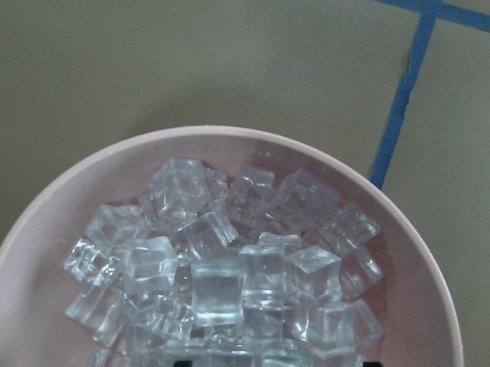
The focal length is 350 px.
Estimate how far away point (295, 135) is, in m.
0.236
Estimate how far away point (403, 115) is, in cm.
23.1
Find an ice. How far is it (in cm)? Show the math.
Location: (217, 277)
Endpoints: (217, 259), (218, 324)
Apparent size = sqrt((218 - 217)^2 + (324 - 259)^2) = 65 px
Real size: about 3.1 cm
Depth = focal length * real size / apparent size = 350 * 3.1 / 65 = 16.7 cm
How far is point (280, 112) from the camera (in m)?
0.236
